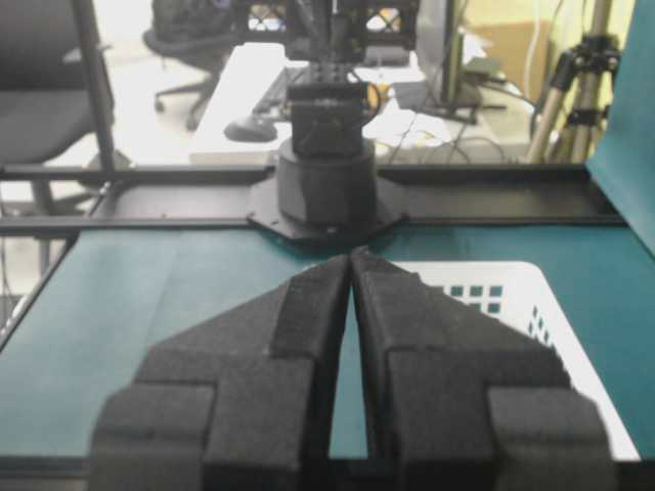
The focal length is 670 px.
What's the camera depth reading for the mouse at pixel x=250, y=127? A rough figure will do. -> 45 inches
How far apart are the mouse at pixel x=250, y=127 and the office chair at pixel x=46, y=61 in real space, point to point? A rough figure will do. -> 44 inches
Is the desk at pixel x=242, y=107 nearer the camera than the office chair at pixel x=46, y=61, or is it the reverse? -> the desk
